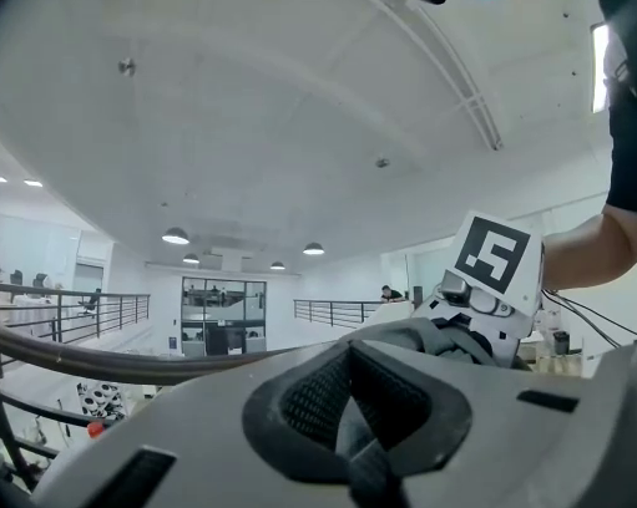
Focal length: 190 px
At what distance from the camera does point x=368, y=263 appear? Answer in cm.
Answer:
493.9 cm
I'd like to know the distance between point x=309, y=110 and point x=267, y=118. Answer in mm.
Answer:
666 mm
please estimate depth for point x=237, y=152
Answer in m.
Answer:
3.109 m
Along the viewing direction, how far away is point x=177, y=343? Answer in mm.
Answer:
5876 mm
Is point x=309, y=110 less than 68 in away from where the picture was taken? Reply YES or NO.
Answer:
NO
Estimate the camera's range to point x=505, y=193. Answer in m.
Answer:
2.101 m
